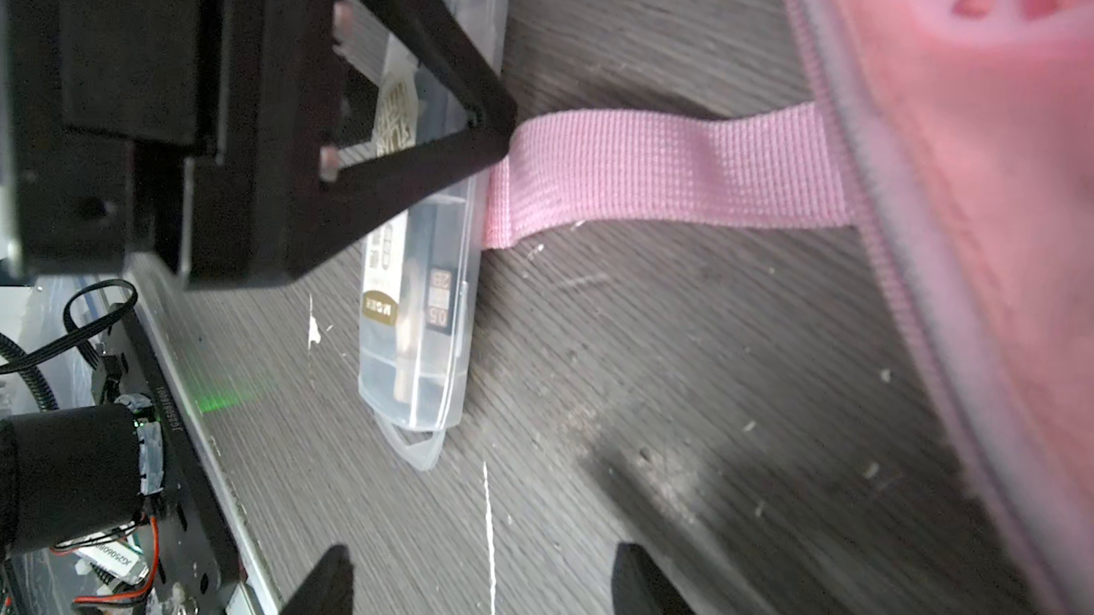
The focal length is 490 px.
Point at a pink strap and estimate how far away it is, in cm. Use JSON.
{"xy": [592, 163], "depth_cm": 11.9}
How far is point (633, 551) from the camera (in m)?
0.10
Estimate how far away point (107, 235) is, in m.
0.07
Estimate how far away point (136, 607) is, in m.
0.26
